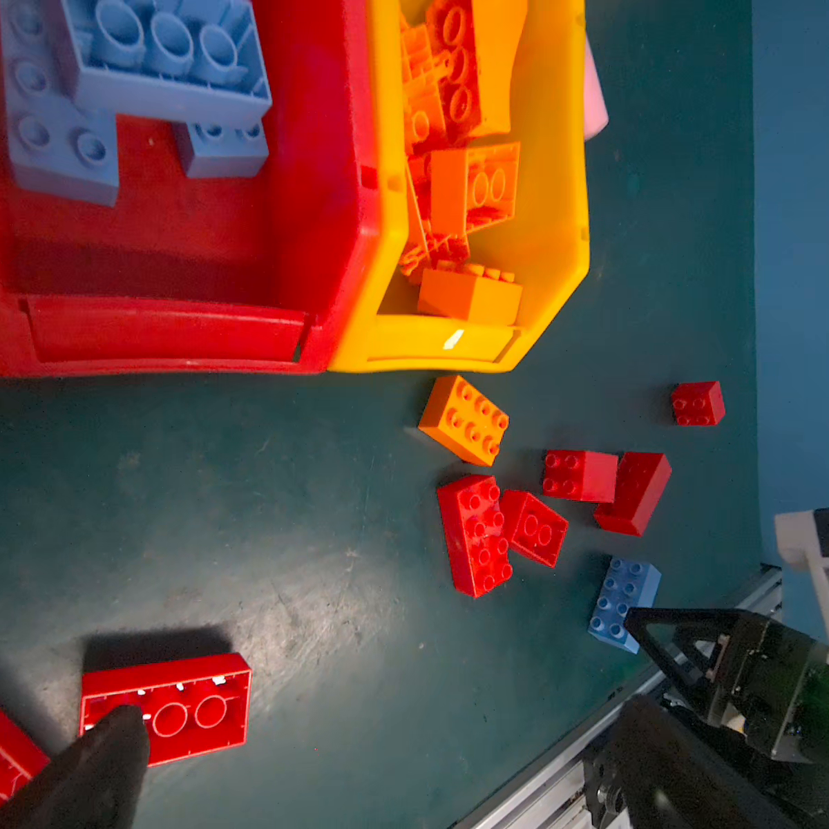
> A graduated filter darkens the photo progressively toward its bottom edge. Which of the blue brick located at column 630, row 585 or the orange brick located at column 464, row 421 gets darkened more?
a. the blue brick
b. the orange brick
a
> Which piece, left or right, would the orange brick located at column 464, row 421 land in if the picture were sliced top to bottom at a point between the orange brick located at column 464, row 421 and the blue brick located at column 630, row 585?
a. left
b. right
a
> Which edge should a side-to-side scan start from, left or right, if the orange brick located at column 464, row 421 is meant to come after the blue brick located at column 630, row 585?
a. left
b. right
b
